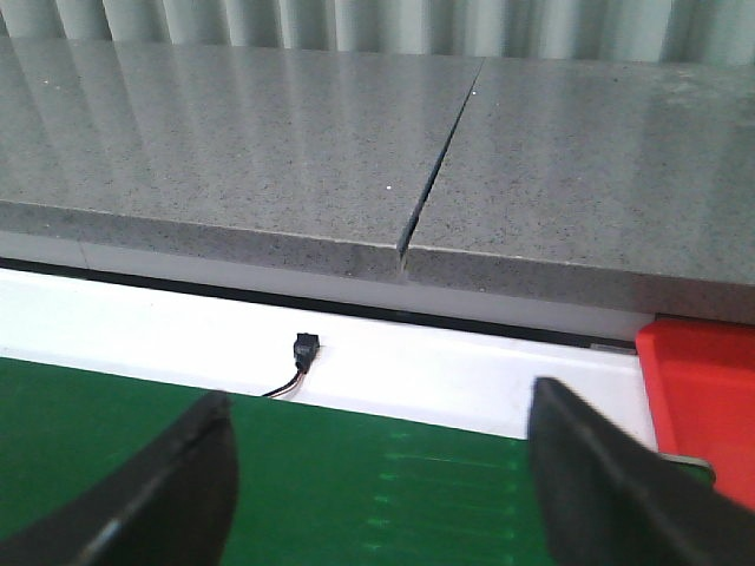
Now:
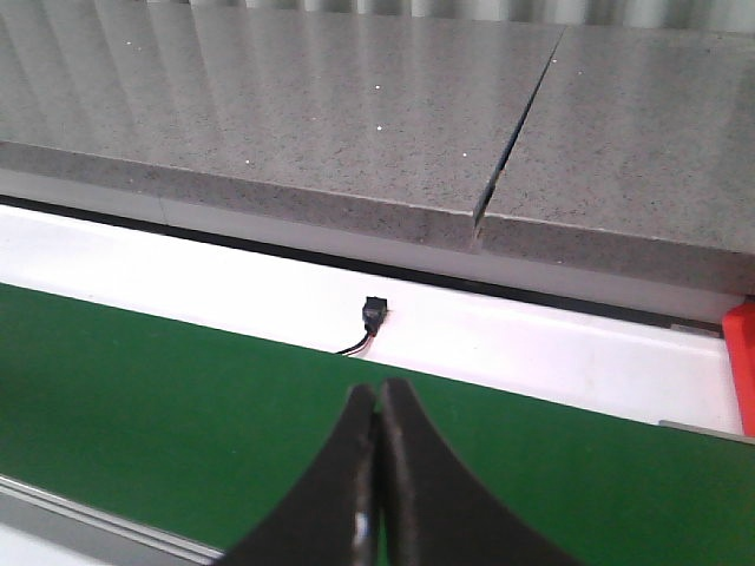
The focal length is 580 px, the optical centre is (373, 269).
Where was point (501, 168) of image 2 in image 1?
[424, 199]
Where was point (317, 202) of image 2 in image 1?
[243, 240]
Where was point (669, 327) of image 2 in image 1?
[588, 346]
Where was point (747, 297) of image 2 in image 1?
[657, 315]
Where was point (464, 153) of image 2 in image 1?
[388, 186]
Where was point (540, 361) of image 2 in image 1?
[469, 388]
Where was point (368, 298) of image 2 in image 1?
[299, 335]
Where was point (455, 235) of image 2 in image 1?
[382, 268]
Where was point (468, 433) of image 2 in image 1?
[395, 470]
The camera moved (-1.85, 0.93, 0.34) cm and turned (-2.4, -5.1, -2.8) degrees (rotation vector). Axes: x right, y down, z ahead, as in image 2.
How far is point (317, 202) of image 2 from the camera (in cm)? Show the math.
In image 1: (243, 240)
Lens distortion: small
Without the rotation = (243, 240) rotated by (2.4, 5.1, 2.8) degrees = (298, 211)
Parallax in x = 298 - 317 = -19 px
Pixels from centre = 298 - 373 = -75 px
Depth = (focal length · move right - pixels from centre · move ahead) / parallax = (580 · (-1.85) - (-75) · 0.34) / (-19) = (-1073 - (-25.5)) / (-19) = -1047.5 / (-19) = 55.1 cm
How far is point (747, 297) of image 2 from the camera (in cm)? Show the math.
In image 1: (657, 315)
Lens distortion: small
Without the rotation = (657, 315) rotated by (2.4, 5.1, 2.8) degrees = (721, 308)
Parallax in x = 721 - 747 = -26 px
Pixels from centre = 721 - 373 = 348 px
Depth = (focal length · move right - pixels from centre · move ahead) / parallax = (580 · (-1.85) - 348 · 0.34) / (-26) = (-1073 - 118.32) / (-26) = -1191.32 / (-26) = 45.8 cm
